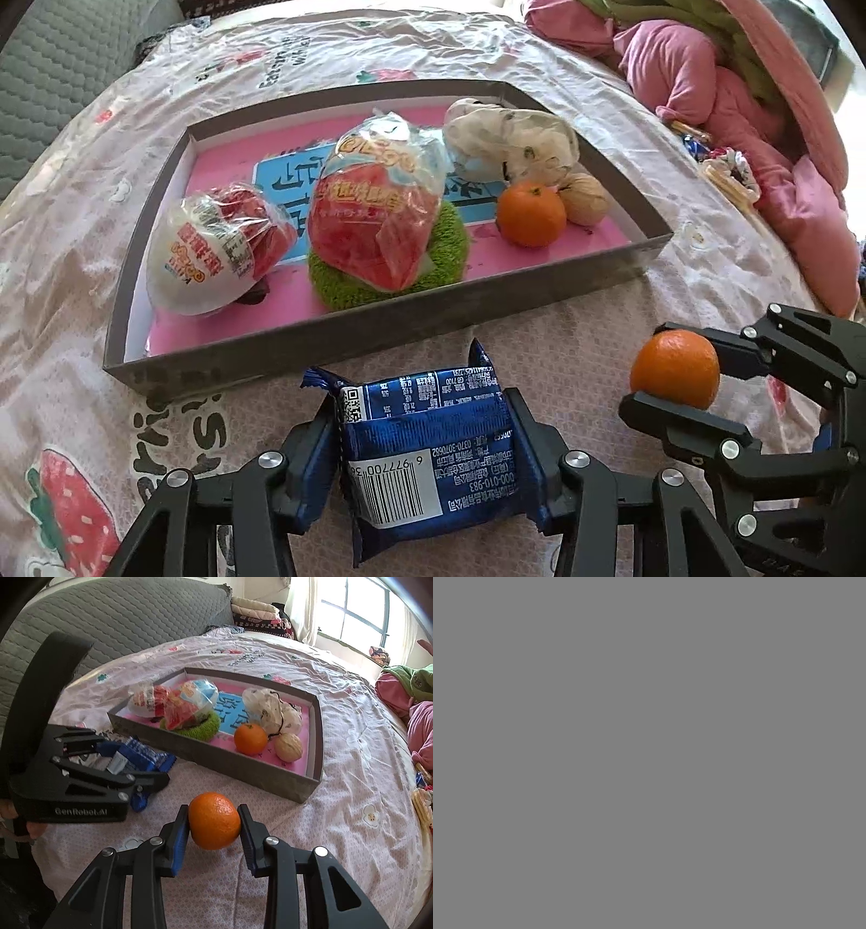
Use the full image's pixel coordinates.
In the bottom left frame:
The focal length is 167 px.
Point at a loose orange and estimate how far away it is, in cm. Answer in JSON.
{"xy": [214, 824], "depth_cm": 9.3}
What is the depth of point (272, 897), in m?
0.044
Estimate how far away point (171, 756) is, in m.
0.169
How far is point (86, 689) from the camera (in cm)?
35.4
